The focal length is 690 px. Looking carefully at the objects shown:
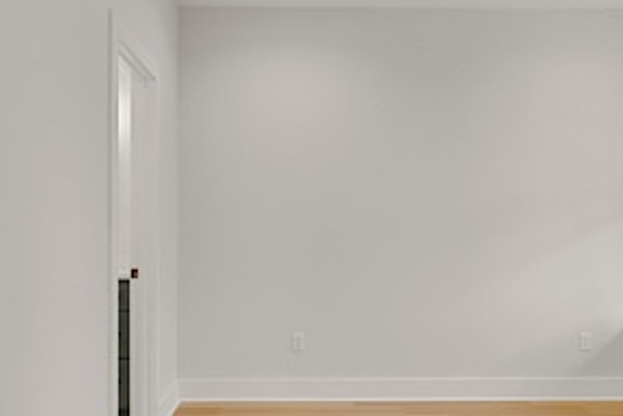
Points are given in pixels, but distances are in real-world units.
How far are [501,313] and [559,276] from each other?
46 centimetres

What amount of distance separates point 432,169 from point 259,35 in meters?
1.44

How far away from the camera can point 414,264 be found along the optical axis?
15.1 feet

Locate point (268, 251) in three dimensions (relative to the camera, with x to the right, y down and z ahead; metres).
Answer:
(-0.29, 0.29, 4.56)

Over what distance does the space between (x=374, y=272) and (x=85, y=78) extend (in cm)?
259

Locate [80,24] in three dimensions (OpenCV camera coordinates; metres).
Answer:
(-0.82, -0.65, 2.47)

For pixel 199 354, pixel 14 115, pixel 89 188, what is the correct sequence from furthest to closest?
pixel 199 354
pixel 89 188
pixel 14 115

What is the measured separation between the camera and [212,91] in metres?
4.58

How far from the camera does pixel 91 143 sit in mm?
2589

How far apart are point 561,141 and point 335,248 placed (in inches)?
66.0

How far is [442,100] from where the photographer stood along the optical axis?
4667 mm

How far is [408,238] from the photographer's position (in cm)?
462

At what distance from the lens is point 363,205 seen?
15.1 ft

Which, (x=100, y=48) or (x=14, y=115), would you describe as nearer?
(x=14, y=115)

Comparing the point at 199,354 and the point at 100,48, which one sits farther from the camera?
the point at 199,354

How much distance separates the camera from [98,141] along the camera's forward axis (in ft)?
8.76

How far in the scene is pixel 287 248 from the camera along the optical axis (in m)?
4.57

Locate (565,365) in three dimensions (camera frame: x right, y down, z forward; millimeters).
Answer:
(1695, 1058, 4620)

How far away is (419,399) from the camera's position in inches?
179

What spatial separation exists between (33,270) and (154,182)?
1826mm

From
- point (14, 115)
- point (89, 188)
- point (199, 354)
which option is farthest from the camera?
point (199, 354)

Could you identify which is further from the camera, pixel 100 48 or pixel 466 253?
pixel 466 253

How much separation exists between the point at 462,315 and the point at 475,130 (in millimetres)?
1239
